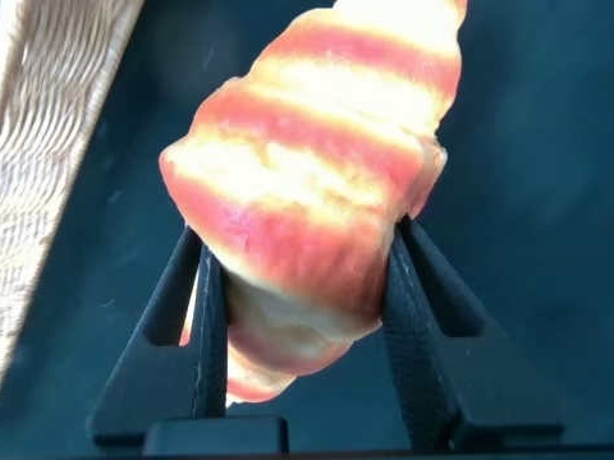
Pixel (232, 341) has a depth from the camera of 10.7 centimeters.
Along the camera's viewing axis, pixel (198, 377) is 7.1 centimeters out.
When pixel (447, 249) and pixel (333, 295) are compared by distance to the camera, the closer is pixel (333, 295).
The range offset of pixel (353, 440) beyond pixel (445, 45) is 10.7 centimeters.
